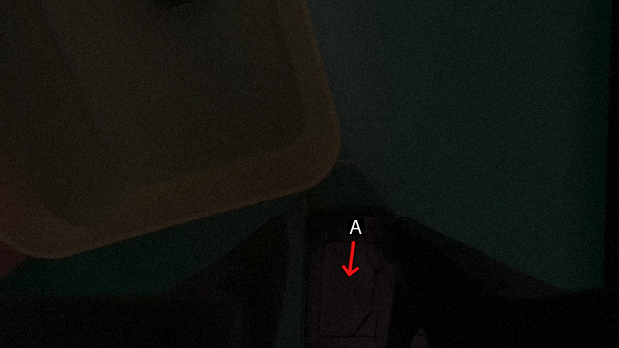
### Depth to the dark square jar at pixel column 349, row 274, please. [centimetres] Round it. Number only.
10

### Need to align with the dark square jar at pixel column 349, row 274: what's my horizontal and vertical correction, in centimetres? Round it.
right 0, down 1

